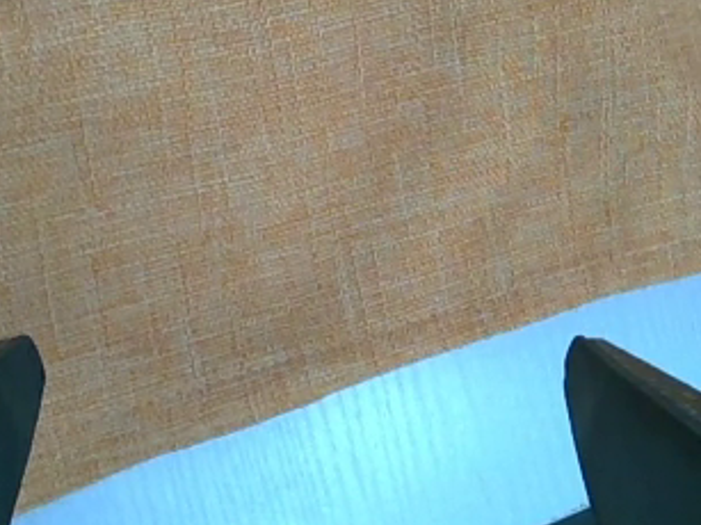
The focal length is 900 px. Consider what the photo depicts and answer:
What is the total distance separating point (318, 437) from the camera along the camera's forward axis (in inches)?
10.76

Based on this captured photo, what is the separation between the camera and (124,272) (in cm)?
24.5

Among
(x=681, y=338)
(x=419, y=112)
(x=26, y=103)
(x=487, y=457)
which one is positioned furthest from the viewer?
(x=681, y=338)

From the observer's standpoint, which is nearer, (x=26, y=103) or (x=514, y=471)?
(x=26, y=103)

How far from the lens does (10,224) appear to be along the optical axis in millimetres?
236

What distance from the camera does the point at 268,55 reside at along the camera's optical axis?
254 millimetres

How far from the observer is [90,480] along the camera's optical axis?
0.245 meters

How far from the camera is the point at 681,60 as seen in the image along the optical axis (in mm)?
292

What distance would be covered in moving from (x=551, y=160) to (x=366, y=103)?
0.063 metres

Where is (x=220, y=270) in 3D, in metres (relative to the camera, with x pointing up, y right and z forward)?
(-0.002, -0.037, 0.254)

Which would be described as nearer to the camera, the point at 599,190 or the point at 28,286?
the point at 28,286

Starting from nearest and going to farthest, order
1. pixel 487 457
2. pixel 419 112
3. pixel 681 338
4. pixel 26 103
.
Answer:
1. pixel 26 103
2. pixel 419 112
3. pixel 487 457
4. pixel 681 338

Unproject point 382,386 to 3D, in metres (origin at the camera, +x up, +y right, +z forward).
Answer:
(-0.038, 0.010, 0.279)

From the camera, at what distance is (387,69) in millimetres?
265

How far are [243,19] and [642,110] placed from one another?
0.427ft

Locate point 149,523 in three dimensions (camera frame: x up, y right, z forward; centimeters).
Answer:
(-7.6, -5.8, 25.8)

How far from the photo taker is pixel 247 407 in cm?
25.7

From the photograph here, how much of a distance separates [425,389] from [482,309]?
3.2cm

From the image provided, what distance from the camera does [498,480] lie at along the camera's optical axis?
0.297 m

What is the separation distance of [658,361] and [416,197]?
0.111 m

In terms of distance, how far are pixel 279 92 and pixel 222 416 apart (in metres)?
0.094
